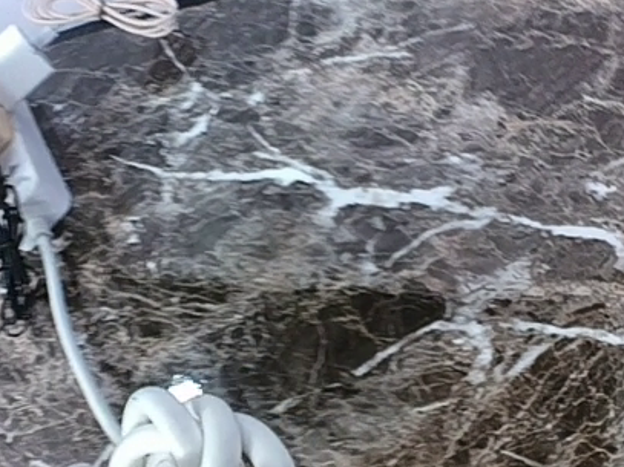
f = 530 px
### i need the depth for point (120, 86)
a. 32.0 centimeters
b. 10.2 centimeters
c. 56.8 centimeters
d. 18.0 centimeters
a

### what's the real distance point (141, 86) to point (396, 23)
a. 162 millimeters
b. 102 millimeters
a

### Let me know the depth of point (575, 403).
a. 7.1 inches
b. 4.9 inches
a

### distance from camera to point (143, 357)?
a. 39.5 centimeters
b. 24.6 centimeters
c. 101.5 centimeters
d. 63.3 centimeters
b

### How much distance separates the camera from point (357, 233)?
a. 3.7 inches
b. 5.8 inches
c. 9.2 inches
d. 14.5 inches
c

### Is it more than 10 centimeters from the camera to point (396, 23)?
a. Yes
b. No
a

